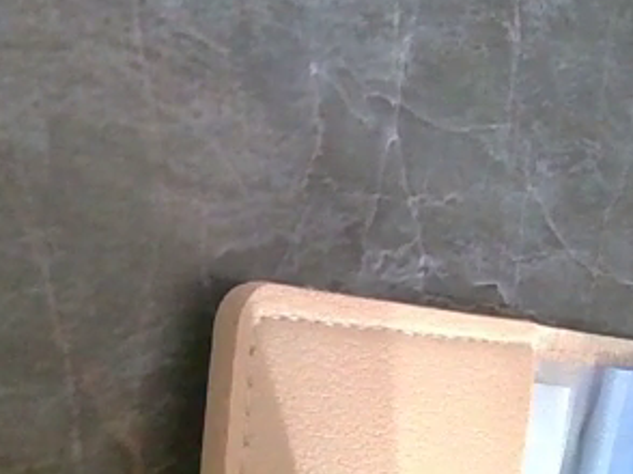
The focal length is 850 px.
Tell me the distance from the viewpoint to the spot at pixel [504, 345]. 11.6 cm
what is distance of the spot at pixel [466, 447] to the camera 11.1 cm
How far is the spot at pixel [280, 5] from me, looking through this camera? 8.8 cm
